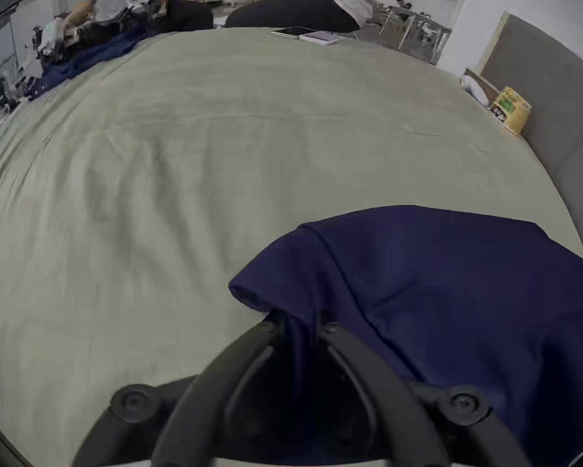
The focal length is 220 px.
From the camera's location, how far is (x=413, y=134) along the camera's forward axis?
21.5cm

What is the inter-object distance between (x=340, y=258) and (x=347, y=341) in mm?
50

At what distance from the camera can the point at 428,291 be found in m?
0.12

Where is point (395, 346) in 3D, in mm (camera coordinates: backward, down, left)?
(-101, 63, -56)

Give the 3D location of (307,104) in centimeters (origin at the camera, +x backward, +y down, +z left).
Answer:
(-21.5, -14.2, -1.7)

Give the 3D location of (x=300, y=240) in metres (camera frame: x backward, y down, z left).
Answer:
(-0.121, 0.004, -0.005)

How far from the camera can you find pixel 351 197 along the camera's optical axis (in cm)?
15.7

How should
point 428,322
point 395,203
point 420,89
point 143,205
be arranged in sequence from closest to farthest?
1. point 428,322
2. point 143,205
3. point 395,203
4. point 420,89

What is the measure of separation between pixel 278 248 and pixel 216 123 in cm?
14.5

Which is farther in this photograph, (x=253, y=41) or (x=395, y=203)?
(x=253, y=41)

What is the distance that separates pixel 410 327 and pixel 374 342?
0.03 m

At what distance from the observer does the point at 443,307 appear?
112 mm

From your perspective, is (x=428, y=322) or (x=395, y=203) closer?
(x=428, y=322)

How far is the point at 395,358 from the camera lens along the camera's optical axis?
0.325 ft

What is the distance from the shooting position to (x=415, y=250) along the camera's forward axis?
0.12 meters

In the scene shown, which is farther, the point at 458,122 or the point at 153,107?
the point at 458,122

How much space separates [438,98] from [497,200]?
257 millimetres

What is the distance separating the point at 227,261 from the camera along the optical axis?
0.13 m

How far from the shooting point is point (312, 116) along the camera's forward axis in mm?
203

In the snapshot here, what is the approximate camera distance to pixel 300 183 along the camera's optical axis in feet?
0.52

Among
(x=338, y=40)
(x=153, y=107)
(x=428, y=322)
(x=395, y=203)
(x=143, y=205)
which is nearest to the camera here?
(x=428, y=322)

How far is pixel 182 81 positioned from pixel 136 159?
159 mm

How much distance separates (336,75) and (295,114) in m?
0.15
